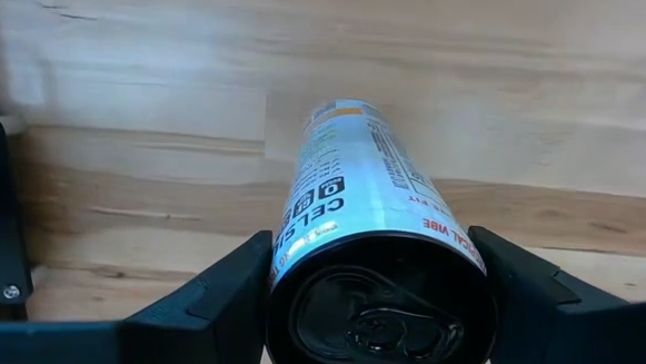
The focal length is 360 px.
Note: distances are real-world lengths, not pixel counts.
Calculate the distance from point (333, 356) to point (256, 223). Roughly 0.172 m.
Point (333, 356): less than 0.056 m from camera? No.
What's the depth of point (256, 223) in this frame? Roughly 0.244 m.
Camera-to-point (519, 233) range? Roughly 0.243 m.
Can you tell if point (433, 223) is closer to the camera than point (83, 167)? Yes.
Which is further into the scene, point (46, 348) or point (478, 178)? Point (478, 178).
